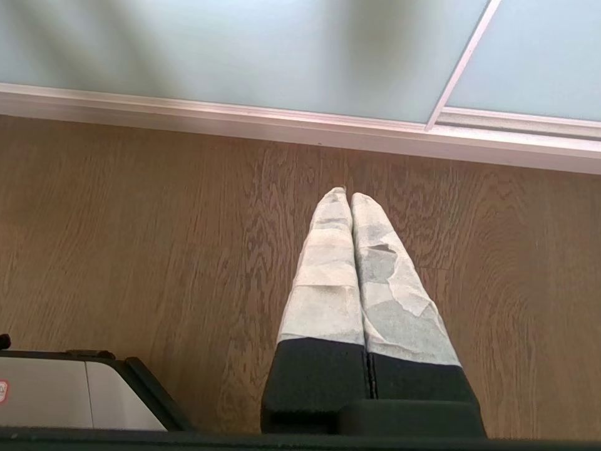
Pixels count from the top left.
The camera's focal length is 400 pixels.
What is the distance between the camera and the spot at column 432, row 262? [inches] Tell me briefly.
It's about 30.2 inches away.
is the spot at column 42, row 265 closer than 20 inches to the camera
No
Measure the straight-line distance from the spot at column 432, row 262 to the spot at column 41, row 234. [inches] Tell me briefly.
Looks like 29.7 inches.
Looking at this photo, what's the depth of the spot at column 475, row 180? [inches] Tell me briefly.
The camera is 32.1 inches from the spot at column 475, row 180.
